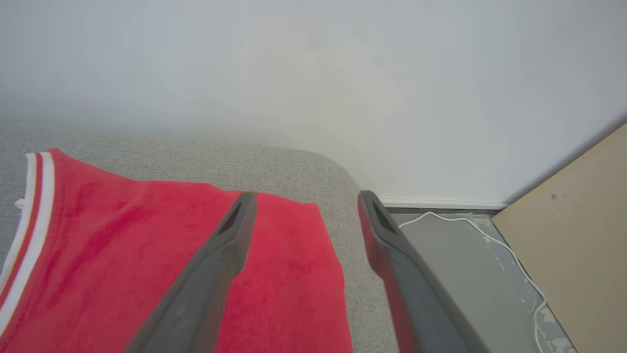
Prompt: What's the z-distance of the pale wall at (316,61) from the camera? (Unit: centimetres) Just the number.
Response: 37.9

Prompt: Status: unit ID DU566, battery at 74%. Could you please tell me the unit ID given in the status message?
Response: It is DU566.

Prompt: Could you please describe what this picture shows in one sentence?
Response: Two dark gripper fingers are in front of a red cloth with white striped trim lying on a grey fabric surface, with a pale wall behind, and a white cable on the floor and a beige panel to the right.

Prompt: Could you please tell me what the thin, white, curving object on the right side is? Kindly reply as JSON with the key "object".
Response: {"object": "cable"}

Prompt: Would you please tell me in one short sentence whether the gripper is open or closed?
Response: The gripper is open.

